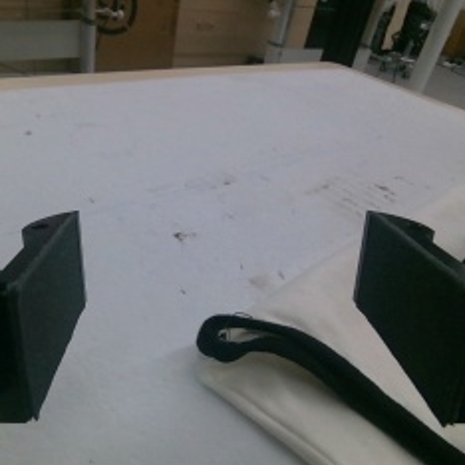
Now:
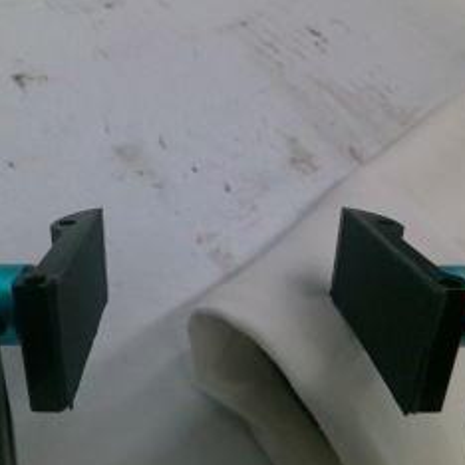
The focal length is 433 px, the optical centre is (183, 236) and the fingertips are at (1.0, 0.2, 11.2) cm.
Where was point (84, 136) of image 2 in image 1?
[227, 272]
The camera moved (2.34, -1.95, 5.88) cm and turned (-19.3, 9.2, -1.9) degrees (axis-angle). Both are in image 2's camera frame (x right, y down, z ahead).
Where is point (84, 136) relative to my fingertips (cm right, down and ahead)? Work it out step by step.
Same point in image 1: (227, 272)
Lens distortion: small
Corrected for the turn = (227, 272) rotated by (19.3, -9.2, 1.9) degrees = (158, 124)
Shift in x = 158 - 84 = 74 px
Pixels from centre = 158 - 183 = -25 px
Depth = (focal length * move right - pixels from centre * move ahead) / shift = (433 * 2.34 - (-25) * 5.88) / 74 = (1013.22 - (-147)) / 74 = 1160.22 / 74 = 15.7 cm
Right of the camera = (x - centre x) * depth / focal length = (84 - 183) * 15.7 / 433 = -3.6 cm
Down from the camera = (y - centre y) * depth / focal length = (136 - 236) * 15.7 / 433 = -3.6 cm
Offset = (right, down, depth) - fingertips = (-3.6, -3.6, 15.7) - (1.0, 0.2, 11.2) = (-4.6, -3.8, 4.5) cm
If I closed now, would that point be between the fingertips? no
